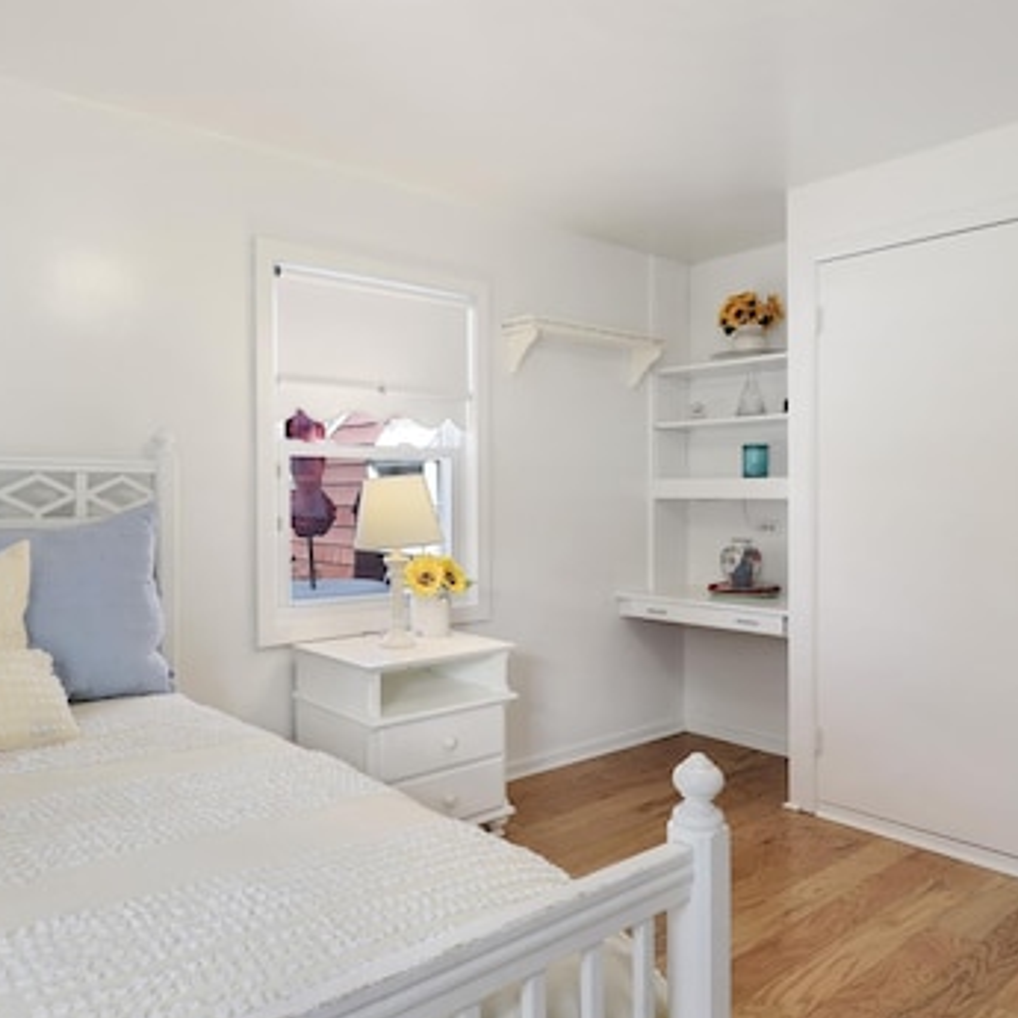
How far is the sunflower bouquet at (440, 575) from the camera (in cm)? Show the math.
Opposite edges: (402, 576), (468, 577)
True size ≈ 22.4 cm
Size in pixels = √((468 − 402)² + (577 − 576)²) = 66 px
Focal length ≈ 850 px
Distance from the camera = focal length × true size / size in pixels = 850 × 22.4 / 66 = 288.5 cm
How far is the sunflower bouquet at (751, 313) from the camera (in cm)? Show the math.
Opposite edges: (717, 318), (784, 309)
True size ≈ 28.9 cm
Size in pixels = √((784 − 717)² + (318 − 309)²) = 68 px
Distance from the camera = focal length × true size / size in pixels = 850 × 28.9 / 68 = 361.2 cm
